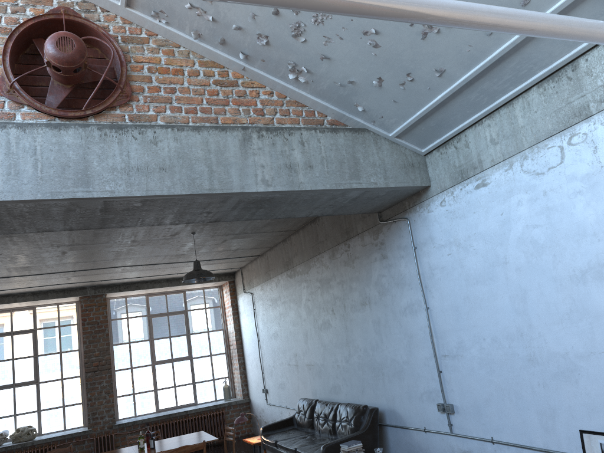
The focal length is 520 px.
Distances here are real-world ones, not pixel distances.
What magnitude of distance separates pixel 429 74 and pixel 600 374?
2789 mm

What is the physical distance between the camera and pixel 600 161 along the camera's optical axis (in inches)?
152

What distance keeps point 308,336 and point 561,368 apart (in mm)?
5266

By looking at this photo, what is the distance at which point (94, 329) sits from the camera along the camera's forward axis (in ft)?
38.6

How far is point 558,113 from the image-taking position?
418 centimetres

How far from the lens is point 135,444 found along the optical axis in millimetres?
11495

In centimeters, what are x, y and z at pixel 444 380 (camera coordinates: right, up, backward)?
(155, -168, -571)

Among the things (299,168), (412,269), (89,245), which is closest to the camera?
(299,168)

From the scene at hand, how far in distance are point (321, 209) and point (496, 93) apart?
7.42ft

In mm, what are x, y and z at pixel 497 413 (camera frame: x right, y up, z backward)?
(1869, -1790, -4999)

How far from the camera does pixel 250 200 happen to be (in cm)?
520

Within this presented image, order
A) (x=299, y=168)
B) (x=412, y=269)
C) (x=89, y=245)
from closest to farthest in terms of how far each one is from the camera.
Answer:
(x=299, y=168) → (x=412, y=269) → (x=89, y=245)

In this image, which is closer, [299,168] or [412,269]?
[299,168]

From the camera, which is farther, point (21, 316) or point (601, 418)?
point (21, 316)

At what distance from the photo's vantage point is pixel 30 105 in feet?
14.5

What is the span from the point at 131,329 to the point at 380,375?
309 inches

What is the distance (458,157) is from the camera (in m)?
5.30

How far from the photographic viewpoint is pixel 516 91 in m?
4.48

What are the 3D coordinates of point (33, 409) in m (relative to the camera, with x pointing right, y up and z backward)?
(-5.96, -4.06, -11.62)

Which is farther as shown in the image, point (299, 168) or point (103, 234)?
point (103, 234)

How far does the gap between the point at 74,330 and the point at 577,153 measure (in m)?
11.6

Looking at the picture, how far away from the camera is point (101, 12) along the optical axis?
193 inches

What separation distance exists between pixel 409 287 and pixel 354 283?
133cm
